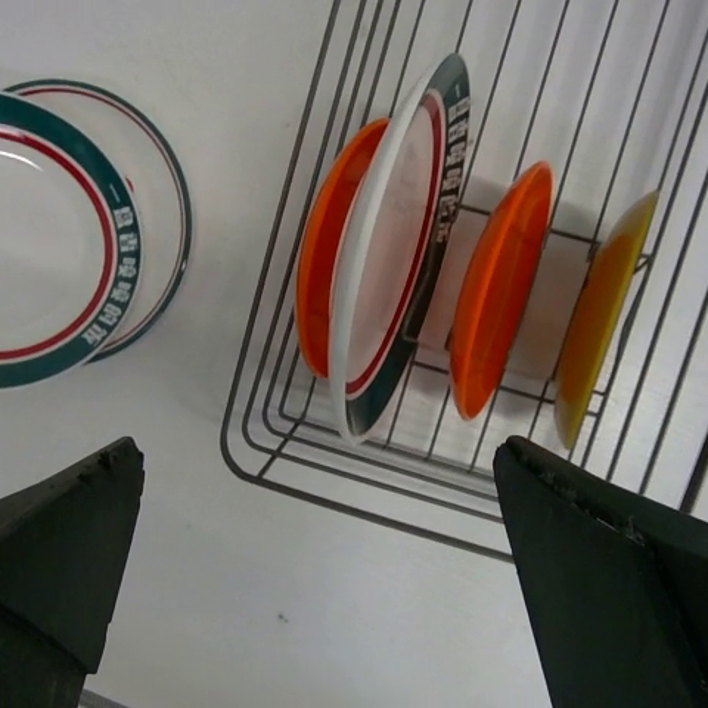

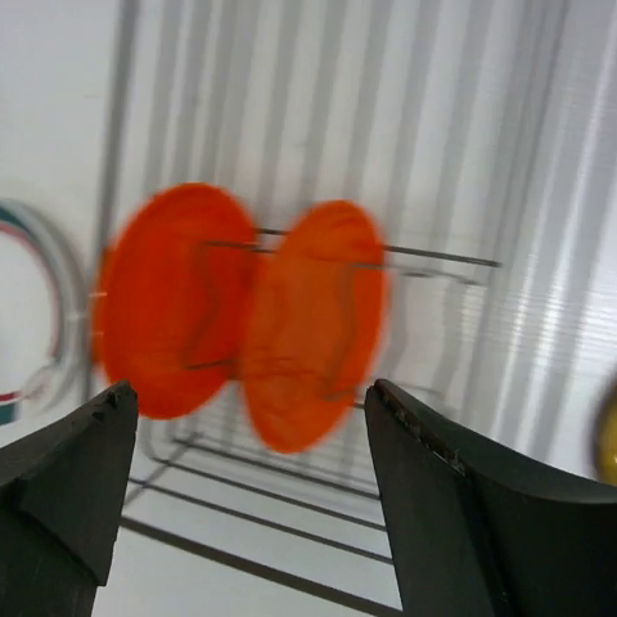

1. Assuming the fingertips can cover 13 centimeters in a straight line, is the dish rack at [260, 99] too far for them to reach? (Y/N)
Y
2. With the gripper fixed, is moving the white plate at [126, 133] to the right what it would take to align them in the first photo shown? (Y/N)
Y
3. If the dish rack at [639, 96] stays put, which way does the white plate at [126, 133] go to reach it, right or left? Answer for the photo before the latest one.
Right
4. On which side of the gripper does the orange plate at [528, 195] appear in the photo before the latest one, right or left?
Right
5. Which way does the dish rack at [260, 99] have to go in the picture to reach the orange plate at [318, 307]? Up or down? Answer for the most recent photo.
Down
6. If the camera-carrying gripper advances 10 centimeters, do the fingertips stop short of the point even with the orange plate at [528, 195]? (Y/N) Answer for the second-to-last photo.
Y
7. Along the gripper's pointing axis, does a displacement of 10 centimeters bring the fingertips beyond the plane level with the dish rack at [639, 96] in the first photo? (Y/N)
N
